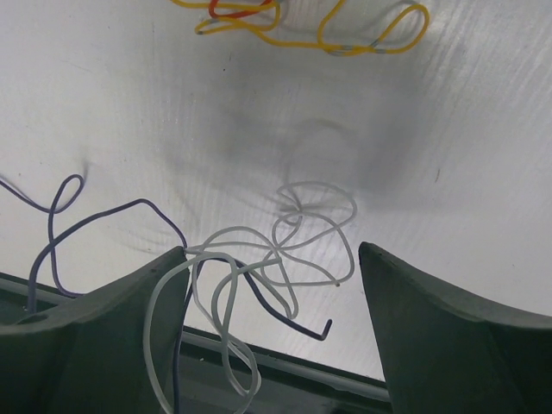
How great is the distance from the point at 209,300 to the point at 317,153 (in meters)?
0.132

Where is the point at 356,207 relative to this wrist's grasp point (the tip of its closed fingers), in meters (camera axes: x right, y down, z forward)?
(0.041, -0.020, 0.017)

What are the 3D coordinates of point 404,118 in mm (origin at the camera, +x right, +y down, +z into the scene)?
(53, -39, 139)

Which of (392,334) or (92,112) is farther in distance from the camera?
(92,112)

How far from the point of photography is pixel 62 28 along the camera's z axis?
142mm

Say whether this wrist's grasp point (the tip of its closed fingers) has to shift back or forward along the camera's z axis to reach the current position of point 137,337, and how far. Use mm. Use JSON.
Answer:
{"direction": "back", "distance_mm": 55}

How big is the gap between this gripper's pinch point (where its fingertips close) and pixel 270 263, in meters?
0.051

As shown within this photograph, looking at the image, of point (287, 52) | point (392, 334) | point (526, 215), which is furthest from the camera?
point (526, 215)

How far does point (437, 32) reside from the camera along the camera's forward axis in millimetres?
120

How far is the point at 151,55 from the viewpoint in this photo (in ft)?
0.467

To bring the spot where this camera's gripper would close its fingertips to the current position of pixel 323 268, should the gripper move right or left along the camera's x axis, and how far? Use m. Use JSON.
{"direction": "right", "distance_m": 0.028}

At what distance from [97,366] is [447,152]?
0.145 m

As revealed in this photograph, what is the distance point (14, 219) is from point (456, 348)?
257mm

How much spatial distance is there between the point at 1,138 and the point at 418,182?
219 millimetres

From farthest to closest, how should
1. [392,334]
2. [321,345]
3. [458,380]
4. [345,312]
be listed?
[321,345], [345,312], [392,334], [458,380]

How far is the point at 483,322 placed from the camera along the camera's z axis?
64 millimetres

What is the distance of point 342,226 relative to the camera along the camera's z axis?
6.88 inches

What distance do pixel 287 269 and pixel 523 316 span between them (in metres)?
0.137

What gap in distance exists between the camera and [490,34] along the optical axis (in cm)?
11.7

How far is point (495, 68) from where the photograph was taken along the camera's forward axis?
12.3cm

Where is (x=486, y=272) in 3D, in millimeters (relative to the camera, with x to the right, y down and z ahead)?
(110, 32, 175)

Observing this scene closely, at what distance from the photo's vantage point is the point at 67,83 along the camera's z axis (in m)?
0.156

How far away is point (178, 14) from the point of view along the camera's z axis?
13.1 centimetres

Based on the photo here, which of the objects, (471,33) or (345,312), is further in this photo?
(345,312)

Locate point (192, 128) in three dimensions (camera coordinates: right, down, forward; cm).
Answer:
(-4.0, -3.9, 15.8)

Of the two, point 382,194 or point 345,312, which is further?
point 345,312

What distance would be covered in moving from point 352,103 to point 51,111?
5.78 inches
